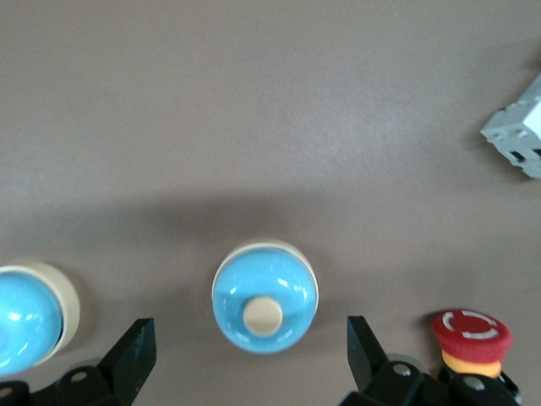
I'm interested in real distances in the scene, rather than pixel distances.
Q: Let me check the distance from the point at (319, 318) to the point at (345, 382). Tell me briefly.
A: Estimated: 1.8 inches.
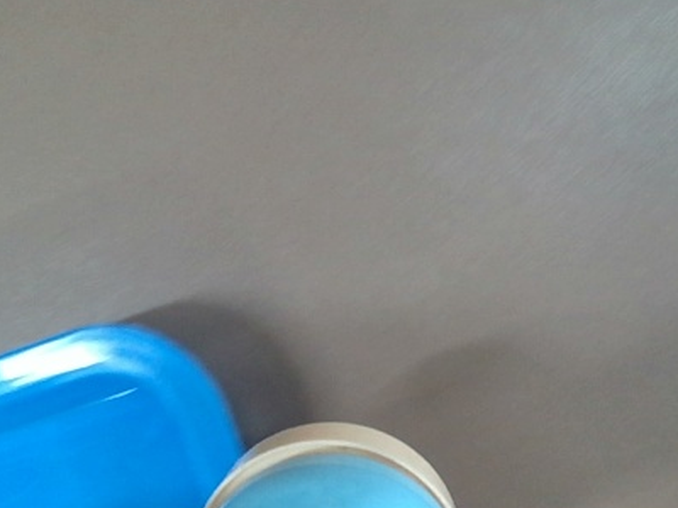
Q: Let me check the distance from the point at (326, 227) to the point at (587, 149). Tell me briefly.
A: Estimated: 3.4 inches.
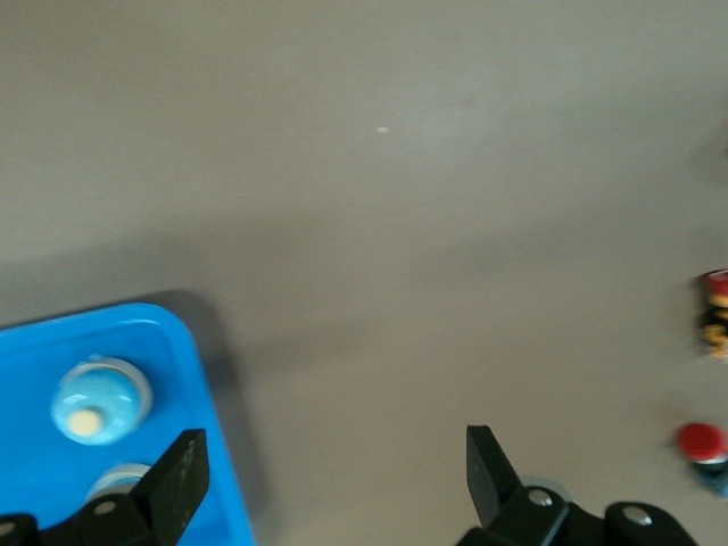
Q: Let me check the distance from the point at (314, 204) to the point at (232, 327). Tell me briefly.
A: Estimated: 4.7 inches.
